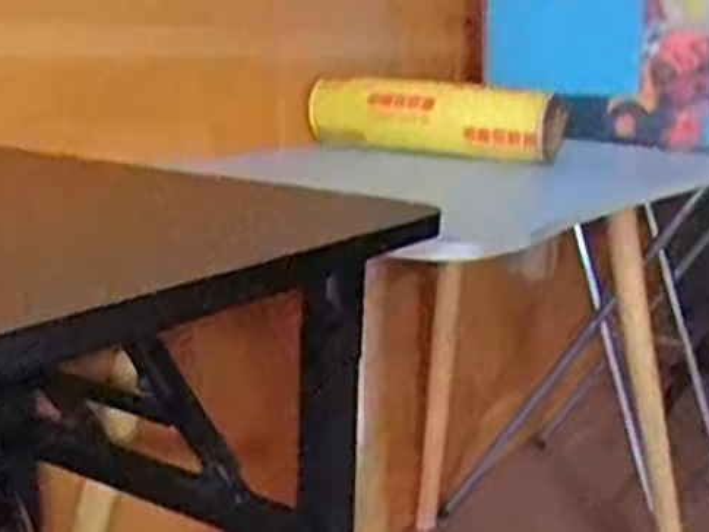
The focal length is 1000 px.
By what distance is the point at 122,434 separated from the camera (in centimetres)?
77.9

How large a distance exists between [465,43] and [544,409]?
733 mm

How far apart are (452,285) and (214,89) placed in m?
0.447

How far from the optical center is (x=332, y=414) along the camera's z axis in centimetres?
68.8

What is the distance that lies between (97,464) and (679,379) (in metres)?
1.309

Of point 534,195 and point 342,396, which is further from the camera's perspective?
point 534,195

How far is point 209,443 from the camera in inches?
29.13

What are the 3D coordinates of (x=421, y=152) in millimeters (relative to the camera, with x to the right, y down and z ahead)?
(84, -142, 1254)

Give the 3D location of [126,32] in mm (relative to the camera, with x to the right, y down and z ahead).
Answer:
(-284, -291, 1255)

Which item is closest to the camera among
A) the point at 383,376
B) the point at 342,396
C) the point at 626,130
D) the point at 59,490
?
the point at 342,396

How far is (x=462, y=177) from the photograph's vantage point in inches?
50.25

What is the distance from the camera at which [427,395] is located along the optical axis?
1595mm

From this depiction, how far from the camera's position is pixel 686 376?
1.827 m

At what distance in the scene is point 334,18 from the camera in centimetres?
125.7

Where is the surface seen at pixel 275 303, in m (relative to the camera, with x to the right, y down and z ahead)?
(-0.053, 0.025, 0.674)

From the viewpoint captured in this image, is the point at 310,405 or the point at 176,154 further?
the point at 176,154

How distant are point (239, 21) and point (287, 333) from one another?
691 millimetres

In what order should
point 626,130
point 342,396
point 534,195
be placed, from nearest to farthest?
point 342,396, point 534,195, point 626,130

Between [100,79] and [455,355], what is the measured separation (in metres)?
0.663

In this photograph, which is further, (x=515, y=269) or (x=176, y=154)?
(x=515, y=269)

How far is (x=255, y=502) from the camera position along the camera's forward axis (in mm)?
734

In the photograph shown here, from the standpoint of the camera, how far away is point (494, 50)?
1.687 metres

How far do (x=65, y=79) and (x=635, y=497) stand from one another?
108.9 centimetres
